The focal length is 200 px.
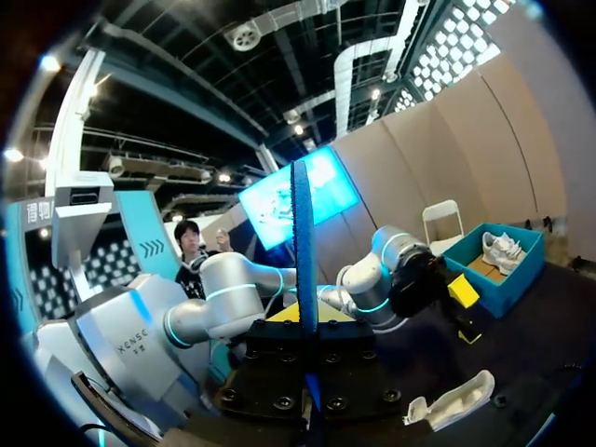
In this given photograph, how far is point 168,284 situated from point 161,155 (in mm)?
5001

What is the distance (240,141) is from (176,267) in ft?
12.587

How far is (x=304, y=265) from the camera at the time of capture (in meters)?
0.077

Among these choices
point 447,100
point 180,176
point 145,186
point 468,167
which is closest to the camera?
point 447,100

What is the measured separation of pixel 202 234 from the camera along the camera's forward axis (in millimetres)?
2725

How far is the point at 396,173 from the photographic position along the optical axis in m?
1.917

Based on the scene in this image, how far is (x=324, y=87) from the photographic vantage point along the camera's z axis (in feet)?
13.965

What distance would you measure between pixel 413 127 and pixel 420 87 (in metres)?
3.797

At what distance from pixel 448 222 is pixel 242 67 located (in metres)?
4.653

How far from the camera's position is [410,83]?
12.882 ft

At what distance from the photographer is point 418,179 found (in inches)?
73.86

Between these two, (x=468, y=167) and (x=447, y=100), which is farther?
(x=468, y=167)

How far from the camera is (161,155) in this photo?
3589 millimetres

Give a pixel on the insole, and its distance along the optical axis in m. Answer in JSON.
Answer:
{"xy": [304, 260], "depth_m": 0.077}

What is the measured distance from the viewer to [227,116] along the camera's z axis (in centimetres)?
415.6

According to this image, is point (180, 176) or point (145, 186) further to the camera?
point (180, 176)

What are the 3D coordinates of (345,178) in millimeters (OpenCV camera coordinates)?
(326, -491, 1844)

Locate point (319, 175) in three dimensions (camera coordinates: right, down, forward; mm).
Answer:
(81, -514, 1841)
